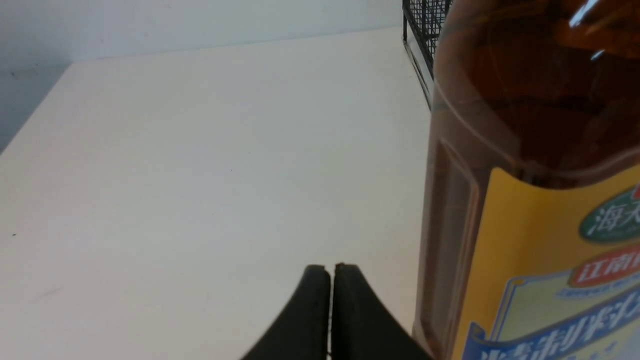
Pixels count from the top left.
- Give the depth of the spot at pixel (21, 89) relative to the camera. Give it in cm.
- 54.2 centimetres
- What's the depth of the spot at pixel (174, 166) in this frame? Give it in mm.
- 387 millimetres
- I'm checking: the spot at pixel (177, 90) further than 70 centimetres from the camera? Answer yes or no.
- No
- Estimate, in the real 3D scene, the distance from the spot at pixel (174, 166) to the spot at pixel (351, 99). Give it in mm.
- 180 millimetres
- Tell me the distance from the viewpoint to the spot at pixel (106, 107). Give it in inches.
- 18.5 inches
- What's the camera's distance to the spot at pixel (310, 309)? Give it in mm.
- 90 millimetres
